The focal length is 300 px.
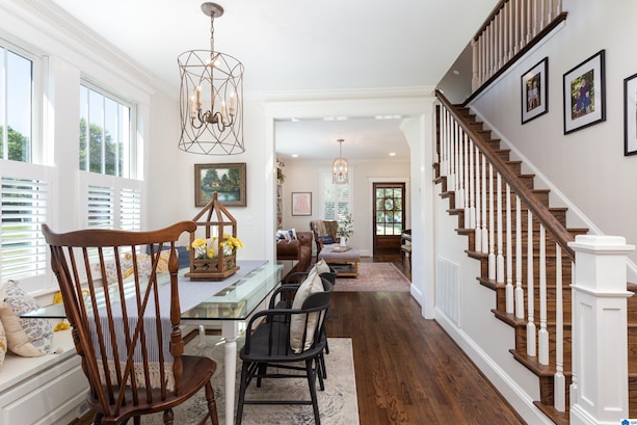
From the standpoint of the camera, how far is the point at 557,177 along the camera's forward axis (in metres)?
2.74

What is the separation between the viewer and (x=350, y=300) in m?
4.21

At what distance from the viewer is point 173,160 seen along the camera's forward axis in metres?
3.67

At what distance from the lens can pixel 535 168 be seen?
119 inches

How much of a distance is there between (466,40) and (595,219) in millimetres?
1763

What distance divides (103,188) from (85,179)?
227 mm

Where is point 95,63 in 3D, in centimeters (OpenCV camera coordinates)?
(-185, -123, 250)

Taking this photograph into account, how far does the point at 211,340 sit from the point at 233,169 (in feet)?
6.16

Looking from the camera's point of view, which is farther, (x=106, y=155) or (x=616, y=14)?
(x=106, y=155)

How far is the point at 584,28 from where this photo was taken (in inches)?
93.1

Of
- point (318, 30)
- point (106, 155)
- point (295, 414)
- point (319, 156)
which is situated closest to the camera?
point (295, 414)

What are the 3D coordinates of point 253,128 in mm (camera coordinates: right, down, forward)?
(-785, -1012, 3638)

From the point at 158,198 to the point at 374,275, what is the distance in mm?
3891

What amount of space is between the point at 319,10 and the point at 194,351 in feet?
9.63

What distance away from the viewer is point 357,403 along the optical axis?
6.45 ft

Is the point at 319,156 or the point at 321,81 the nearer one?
the point at 321,81

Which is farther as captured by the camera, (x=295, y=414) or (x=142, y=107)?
(x=142, y=107)

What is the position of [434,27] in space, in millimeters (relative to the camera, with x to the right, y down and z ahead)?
(903, -1435, 2334)

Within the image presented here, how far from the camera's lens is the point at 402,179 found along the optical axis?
8533 mm

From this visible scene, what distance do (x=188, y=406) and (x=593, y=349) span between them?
7.30 ft

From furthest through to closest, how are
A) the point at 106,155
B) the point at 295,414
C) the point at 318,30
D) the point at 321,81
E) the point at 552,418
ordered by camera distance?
the point at 321,81 → the point at 106,155 → the point at 318,30 → the point at 295,414 → the point at 552,418

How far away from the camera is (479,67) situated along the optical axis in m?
4.25

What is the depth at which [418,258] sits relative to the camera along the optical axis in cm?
402
